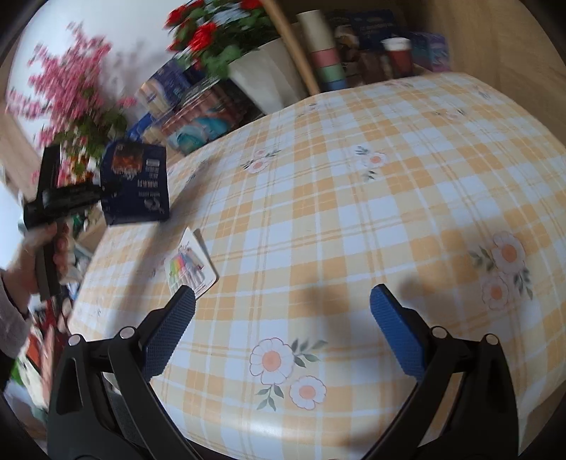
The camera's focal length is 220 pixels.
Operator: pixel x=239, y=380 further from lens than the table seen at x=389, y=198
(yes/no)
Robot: No
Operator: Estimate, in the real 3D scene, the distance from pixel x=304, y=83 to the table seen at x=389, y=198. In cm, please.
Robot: They're about 44.3 cm apart.
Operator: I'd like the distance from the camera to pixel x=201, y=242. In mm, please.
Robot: Around 272 mm.
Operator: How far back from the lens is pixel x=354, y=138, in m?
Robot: It's roughly 0.271 m from the lens.
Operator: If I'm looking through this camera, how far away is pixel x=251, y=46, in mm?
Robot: I'd say 344 mm.
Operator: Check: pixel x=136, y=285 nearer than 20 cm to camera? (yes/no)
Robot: No
